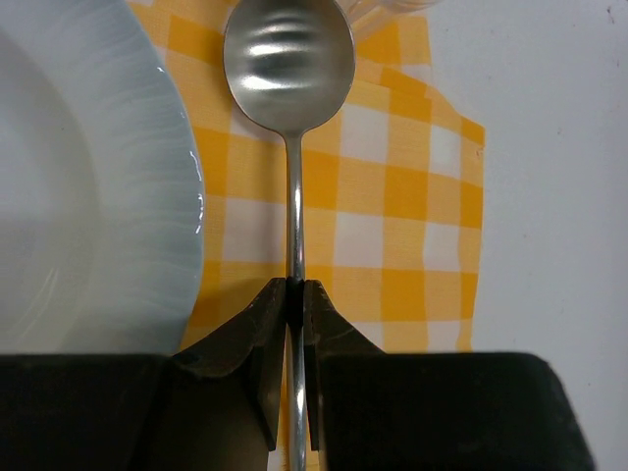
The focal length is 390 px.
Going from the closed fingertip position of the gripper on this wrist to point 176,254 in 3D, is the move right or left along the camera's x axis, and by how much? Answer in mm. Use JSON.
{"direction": "left", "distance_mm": 36}

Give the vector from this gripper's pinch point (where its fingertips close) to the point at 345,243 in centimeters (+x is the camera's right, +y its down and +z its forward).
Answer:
(1.9, -1.5, 2.8)

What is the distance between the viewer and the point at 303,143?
0.550 ft

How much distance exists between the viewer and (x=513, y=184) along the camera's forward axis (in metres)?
0.26

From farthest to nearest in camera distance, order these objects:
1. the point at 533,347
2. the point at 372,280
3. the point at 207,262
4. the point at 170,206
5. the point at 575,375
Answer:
1. the point at 575,375
2. the point at 533,347
3. the point at 372,280
4. the point at 207,262
5. the point at 170,206

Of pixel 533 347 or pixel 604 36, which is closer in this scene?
pixel 533 347

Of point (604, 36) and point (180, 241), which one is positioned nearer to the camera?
point (180, 241)

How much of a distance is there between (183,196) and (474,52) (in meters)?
0.21

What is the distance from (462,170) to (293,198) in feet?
0.38

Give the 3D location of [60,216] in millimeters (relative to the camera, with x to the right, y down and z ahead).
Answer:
(-76, -7, 113)

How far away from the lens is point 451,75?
0.734 feet

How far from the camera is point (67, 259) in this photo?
113 mm

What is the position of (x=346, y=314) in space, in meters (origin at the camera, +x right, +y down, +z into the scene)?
(0.014, 0.034, 0.176)

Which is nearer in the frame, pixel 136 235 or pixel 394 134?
pixel 136 235

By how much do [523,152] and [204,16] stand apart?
0.730ft

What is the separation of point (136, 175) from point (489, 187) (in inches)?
8.31

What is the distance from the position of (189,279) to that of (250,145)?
0.215ft

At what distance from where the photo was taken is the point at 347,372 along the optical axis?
33mm

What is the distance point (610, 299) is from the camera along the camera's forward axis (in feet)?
1.10

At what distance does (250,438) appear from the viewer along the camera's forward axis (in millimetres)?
66

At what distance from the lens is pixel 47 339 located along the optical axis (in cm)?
10.8

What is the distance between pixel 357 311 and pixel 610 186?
0.30m

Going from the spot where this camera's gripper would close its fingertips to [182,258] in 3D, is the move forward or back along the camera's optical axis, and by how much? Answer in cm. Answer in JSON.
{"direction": "back", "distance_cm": 3.6}

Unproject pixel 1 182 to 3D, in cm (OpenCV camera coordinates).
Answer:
(-9.3, -1.7, 11.3)

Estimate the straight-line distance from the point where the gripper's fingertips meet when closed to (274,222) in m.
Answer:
0.03

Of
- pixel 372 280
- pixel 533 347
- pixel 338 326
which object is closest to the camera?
pixel 338 326

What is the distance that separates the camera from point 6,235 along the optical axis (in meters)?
0.11
